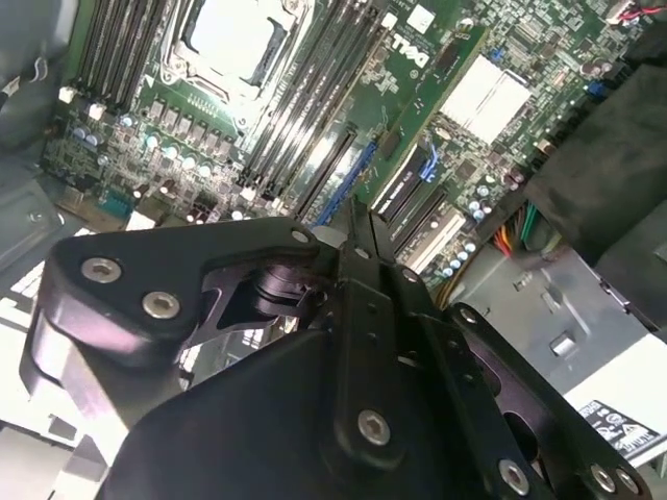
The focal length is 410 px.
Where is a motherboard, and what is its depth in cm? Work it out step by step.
Pixel: (204, 111)
Endpoints: (47, 143), (551, 143)
Size in the image = 551 − 47 = 504 px
Real size ≈ 36.2 cm
Depth = focal length × real size ÷ size in the image = 410 × 36.2 ÷ 504 = 29.4 cm
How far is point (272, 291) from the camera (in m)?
0.115
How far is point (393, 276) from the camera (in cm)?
13.4
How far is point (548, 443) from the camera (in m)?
0.093
